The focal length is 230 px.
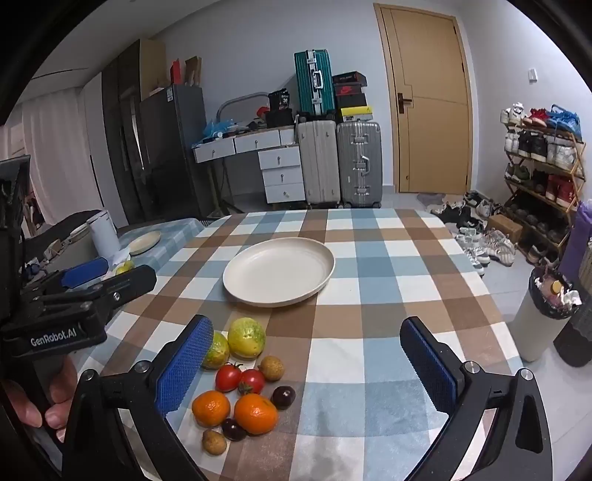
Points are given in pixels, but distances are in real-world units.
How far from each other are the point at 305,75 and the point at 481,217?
5.913ft

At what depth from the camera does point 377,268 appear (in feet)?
1.259

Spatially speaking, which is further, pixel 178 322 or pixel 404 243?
pixel 404 243

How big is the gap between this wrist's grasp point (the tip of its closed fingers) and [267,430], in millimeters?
131

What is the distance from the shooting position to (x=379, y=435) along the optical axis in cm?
15.5

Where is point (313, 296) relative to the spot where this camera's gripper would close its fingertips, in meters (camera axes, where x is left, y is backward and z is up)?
(-0.010, -0.213, -0.026)

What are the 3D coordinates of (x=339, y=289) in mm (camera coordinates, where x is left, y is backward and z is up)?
(-51, -349, -52)

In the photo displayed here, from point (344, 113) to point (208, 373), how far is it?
187.1 centimetres

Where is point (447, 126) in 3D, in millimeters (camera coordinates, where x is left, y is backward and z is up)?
(-1428, -1693, 1310)

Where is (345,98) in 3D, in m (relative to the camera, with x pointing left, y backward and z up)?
(-0.310, -1.489, 1.266)

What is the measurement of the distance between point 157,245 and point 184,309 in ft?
2.132

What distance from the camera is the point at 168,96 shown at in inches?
53.92

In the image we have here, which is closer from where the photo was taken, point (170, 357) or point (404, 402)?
point (170, 357)

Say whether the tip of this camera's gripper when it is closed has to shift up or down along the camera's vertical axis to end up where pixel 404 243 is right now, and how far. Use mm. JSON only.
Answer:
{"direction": "up", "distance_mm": 63}

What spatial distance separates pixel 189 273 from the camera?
0.436 m

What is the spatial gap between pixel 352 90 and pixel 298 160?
0.765 metres

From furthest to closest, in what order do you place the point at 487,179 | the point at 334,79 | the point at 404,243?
1. the point at 487,179
2. the point at 334,79
3. the point at 404,243

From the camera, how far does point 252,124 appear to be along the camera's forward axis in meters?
1.764

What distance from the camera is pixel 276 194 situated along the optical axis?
1.871 meters

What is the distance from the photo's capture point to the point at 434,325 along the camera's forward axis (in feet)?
0.848

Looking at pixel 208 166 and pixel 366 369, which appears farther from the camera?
pixel 208 166

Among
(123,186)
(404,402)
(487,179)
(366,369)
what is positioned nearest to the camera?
(404,402)

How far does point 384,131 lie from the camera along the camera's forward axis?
1865mm

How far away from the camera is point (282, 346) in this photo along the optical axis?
0.266 meters

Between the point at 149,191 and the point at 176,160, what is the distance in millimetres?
601

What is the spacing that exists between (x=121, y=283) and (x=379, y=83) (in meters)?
2.359

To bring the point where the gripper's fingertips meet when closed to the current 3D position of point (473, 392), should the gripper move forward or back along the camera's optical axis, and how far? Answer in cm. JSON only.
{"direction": "back", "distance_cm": 8.4}
